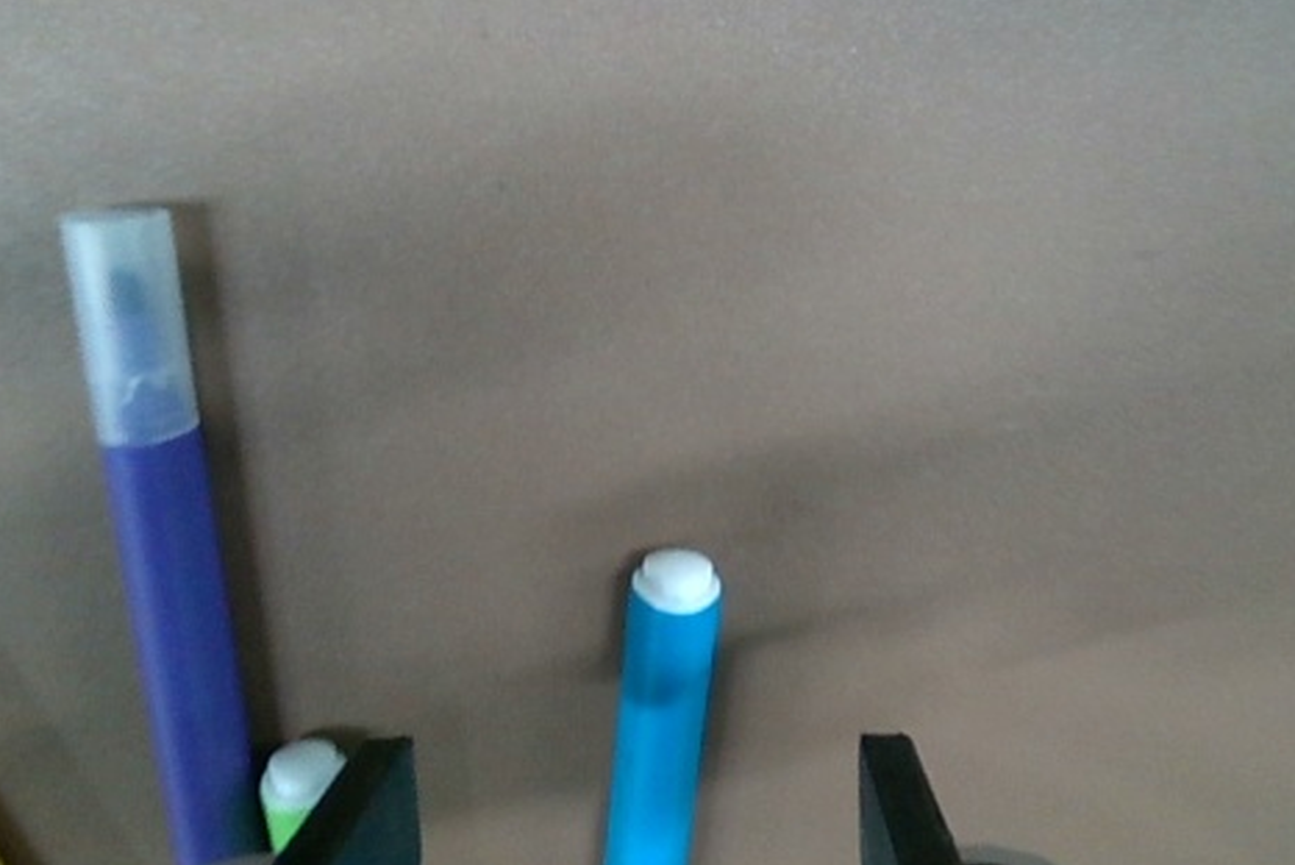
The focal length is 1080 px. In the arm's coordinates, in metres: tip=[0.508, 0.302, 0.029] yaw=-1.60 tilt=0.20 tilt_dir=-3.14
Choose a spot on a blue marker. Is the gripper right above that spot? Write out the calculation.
Blue marker: at (673, 604)
Spot straight below the gripper: (641, 689)
Error right in the image ≈ 0.006 m
Error up in the image ≈ 0.016 m
Image right, in the arm's axes = (cos(yaw), sin(yaw)) = (cos(-1.60), sin(-1.60)) = (-0.029, -1.000)
Image up, in the arm's axes = (-sin(yaw), cos(yaw)) = (1.000, -0.029)
Move = error right × image right + error up × image up = 0.006 × (-0.029, -1.000) + 0.016 × (1.000, -0.029) = (0.016, -0.006) m
Target = tip + move = (0.508, 0.302) + (0.016, -0.006) = (0.524, 0.296) m
Distance to move = √(0.016² + (-0.006)²) = 0.017 m
Lined up (within 0.02 m)? 0.017 < 0.02, so yes
